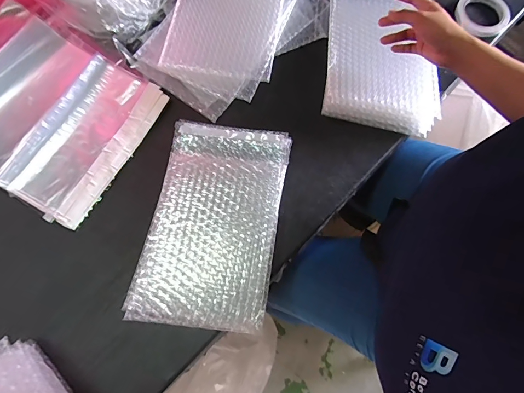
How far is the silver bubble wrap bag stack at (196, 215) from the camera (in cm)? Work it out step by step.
Edge pixels: (221, 125), (189, 327)
True span ≈ 31.1 cm
Apparent span = √((221 − 189)² + (327 − 125)²) = 205 px
Focal length ≈ 340 px
Distance from the camera = focal length × true span ÷ apparent span = 340 × 31.1 ÷ 205 = 51.6 cm
